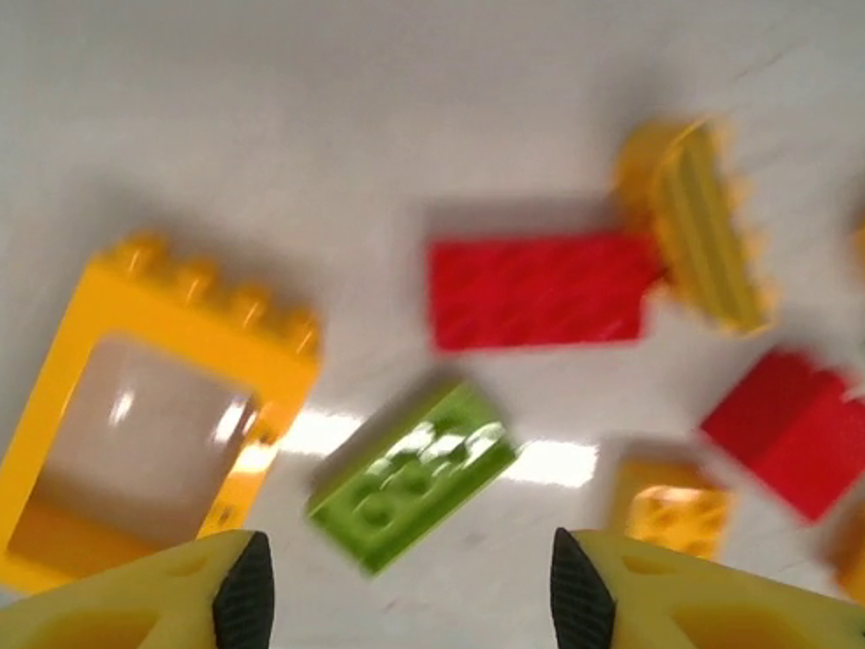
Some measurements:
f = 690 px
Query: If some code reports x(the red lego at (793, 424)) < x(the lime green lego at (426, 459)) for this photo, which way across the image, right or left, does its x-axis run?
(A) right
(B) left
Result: (B) left
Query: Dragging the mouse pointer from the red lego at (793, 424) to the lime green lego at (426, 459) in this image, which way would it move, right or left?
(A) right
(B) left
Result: (B) left
